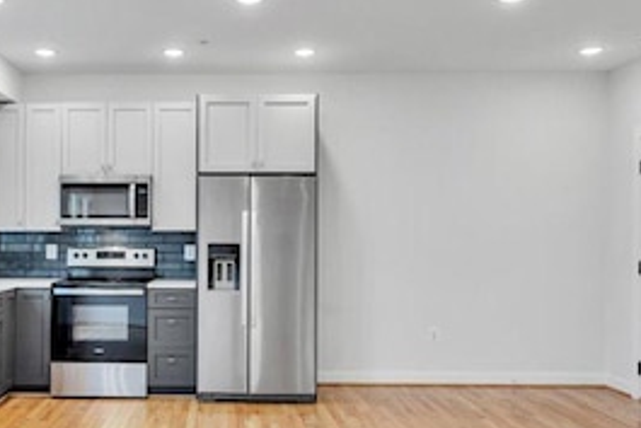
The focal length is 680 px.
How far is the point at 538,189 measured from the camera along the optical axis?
20.3ft

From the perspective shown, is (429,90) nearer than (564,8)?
No

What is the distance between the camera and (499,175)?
6152 mm

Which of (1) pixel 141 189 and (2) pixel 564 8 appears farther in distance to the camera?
(1) pixel 141 189

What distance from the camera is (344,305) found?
5921 mm

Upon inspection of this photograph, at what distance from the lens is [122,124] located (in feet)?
17.9

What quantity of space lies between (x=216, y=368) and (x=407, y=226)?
6.74 ft

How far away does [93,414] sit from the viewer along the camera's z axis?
181 inches

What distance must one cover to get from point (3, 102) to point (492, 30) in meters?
3.81

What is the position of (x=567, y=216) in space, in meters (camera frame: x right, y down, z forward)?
(2.00, 0.03, 6.20)

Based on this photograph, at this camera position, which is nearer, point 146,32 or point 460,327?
point 146,32

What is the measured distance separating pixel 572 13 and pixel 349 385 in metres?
3.25

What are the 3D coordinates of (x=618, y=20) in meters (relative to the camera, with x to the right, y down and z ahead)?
(1.85, -1.23, 4.84)

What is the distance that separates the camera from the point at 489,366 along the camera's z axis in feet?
20.0

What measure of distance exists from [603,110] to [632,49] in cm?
80

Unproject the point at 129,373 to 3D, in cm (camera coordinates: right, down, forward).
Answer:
(-149, 124, 508)

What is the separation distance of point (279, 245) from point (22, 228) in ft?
7.05

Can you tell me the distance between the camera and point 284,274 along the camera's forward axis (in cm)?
520

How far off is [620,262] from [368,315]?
6.65ft

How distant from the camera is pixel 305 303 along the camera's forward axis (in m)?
5.23

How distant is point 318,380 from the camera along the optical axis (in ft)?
19.0
